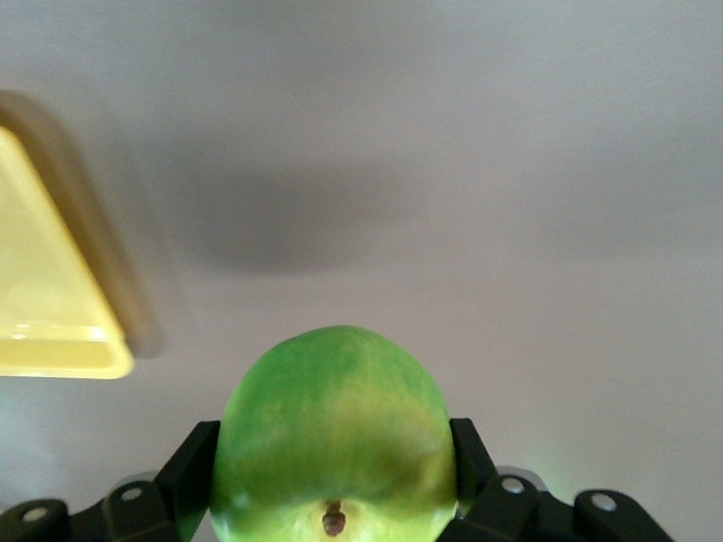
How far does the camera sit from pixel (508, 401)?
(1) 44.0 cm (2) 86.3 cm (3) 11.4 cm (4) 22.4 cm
(1) 44.0 cm
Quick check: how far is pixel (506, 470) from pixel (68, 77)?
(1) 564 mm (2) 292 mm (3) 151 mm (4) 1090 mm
(1) 564 mm
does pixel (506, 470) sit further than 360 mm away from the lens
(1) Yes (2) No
(1) Yes
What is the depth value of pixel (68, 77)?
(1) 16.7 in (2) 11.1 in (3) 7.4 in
(2) 11.1 in
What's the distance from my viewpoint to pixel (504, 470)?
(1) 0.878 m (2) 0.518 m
(2) 0.518 m
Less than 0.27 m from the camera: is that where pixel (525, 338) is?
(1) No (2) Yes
(1) No
